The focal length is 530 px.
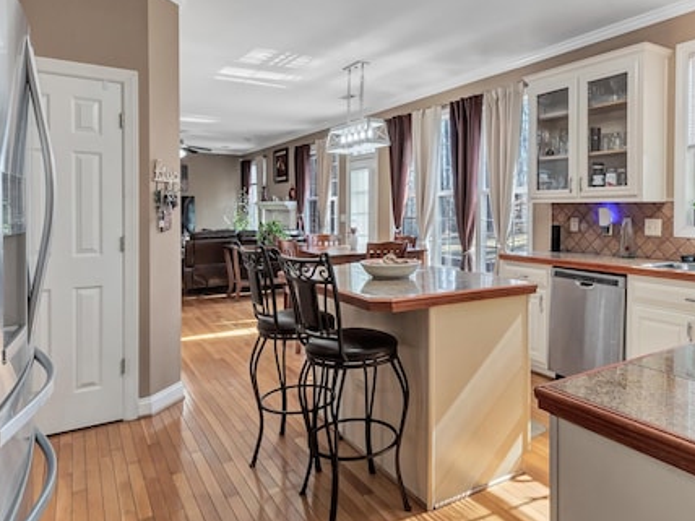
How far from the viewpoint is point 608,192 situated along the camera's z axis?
3.61 m

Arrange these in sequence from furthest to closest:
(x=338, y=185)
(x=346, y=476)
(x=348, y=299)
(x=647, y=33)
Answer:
(x=338, y=185) → (x=647, y=33) → (x=346, y=476) → (x=348, y=299)

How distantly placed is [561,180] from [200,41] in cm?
324

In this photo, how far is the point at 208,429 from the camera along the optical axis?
11.1 feet

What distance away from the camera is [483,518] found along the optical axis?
88.8 inches

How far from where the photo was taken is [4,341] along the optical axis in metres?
1.17

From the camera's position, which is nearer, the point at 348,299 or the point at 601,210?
the point at 348,299

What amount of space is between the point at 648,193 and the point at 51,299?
3849 mm

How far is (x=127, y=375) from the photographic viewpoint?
3548 mm

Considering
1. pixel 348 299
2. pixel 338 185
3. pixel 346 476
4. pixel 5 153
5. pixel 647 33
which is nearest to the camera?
pixel 5 153

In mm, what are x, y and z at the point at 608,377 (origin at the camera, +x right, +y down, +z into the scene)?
(582, 262, 1127)

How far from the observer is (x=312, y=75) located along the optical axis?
18.0ft

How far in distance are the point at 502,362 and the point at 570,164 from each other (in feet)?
6.83

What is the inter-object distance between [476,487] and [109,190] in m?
2.70

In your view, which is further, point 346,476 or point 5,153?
point 346,476

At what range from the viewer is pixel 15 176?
4.19 ft

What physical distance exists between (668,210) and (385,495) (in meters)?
2.79

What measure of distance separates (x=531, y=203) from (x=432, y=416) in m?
2.88

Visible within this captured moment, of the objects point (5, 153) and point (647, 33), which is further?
point (647, 33)

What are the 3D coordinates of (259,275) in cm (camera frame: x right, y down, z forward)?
(-45, 7, 287)

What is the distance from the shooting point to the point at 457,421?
2.38m

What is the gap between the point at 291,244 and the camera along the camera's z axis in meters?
5.90

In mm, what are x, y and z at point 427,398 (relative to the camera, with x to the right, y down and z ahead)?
(360, 603, 2323)
